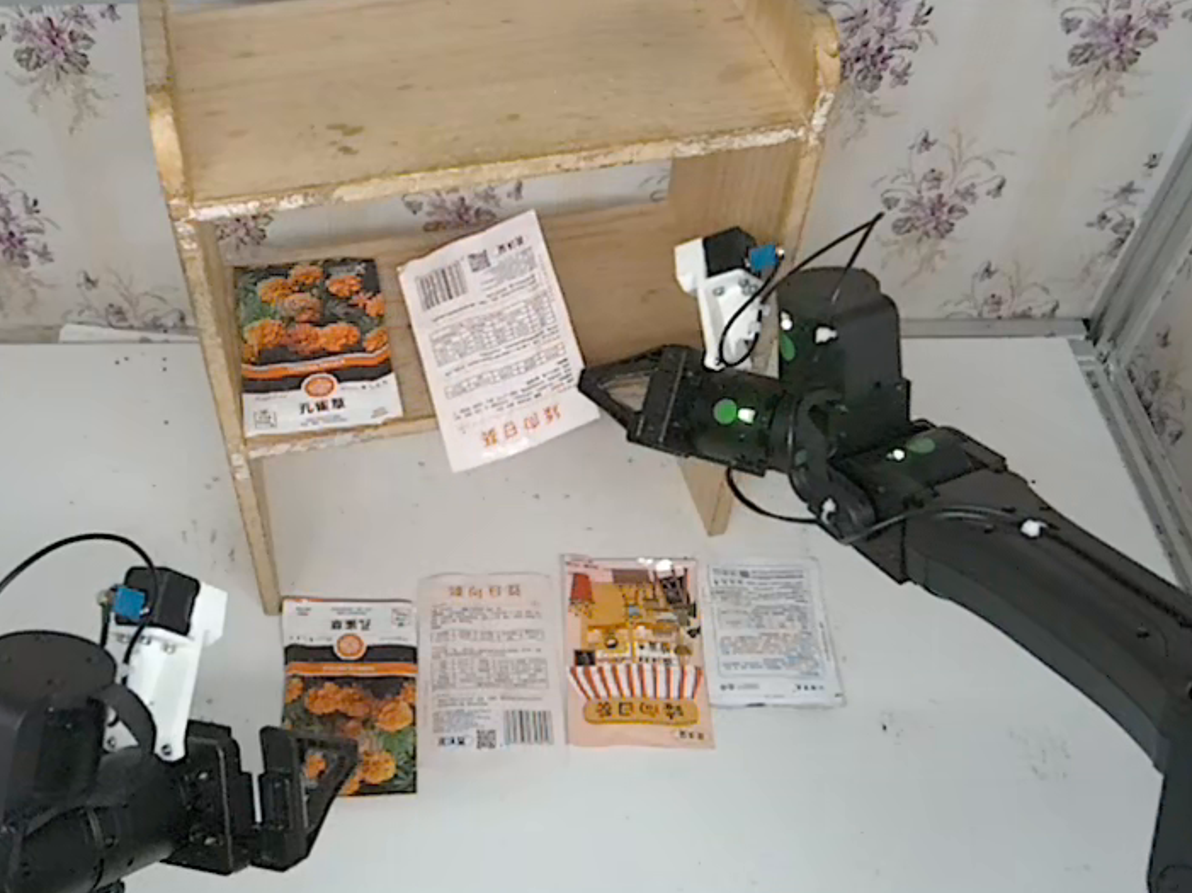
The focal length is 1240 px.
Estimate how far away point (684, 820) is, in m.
0.929
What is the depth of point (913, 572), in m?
0.645
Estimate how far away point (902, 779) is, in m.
0.951
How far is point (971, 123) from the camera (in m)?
1.114
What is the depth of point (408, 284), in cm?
92.1
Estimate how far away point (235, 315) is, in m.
0.942
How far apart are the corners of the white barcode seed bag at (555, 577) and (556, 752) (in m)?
0.152
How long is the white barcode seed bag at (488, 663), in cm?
15.6
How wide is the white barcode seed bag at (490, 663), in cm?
10.9
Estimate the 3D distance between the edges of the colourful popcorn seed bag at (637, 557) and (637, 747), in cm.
16.4
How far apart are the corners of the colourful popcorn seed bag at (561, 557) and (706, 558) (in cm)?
12.2
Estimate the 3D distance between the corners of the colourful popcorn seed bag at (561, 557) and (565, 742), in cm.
16.0
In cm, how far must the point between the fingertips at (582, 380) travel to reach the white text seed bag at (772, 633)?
30.3
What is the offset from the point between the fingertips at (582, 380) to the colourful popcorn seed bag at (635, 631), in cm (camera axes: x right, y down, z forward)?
5.6, 19.6, 15.9
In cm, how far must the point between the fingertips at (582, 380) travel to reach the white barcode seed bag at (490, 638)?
26.3
